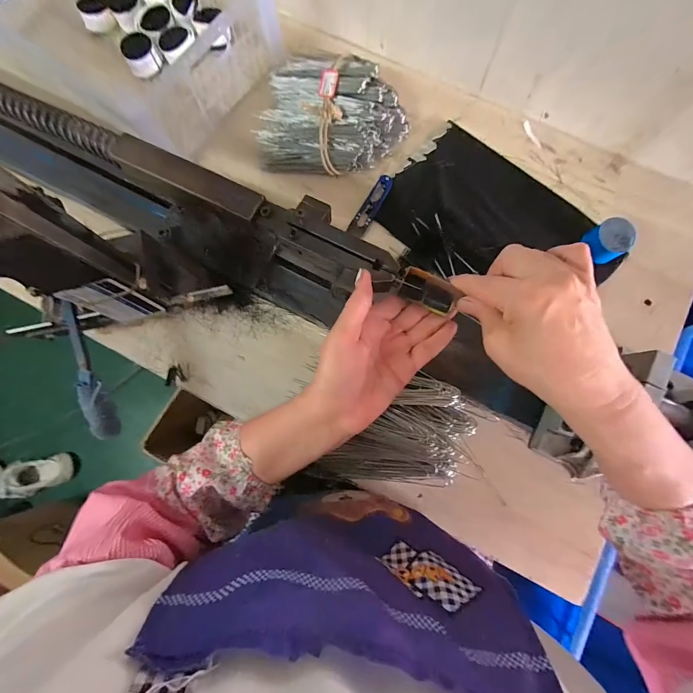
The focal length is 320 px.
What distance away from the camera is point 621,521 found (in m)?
0.222

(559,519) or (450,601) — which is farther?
(559,519)

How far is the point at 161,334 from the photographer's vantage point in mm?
450

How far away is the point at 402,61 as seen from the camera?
0.511m

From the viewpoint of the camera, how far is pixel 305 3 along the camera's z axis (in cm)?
48.8

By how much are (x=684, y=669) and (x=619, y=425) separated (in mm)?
179

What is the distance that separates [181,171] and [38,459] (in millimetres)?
1216

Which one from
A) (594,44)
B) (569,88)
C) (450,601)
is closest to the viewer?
(450,601)

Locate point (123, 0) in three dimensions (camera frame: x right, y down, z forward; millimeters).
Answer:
(-343, -530, 496)

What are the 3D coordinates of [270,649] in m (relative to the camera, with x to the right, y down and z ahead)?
(-0.038, 0.152, 0.163)

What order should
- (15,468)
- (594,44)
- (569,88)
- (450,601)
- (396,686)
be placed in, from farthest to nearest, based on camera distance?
(15,468) → (569,88) → (594,44) → (450,601) → (396,686)

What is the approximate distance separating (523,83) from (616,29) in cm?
10.5

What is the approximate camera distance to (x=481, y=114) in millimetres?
496

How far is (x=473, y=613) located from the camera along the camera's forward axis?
214mm

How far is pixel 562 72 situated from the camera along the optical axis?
437 mm

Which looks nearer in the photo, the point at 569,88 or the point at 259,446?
the point at 259,446

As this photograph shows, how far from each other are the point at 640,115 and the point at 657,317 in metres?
0.266

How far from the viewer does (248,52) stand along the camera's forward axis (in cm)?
46.9

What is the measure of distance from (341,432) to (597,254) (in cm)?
42.4

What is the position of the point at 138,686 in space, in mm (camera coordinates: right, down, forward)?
(-95, 155, 148)

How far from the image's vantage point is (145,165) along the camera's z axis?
12.70 inches

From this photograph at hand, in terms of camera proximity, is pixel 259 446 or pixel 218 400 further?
pixel 218 400

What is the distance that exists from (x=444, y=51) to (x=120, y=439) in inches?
54.97
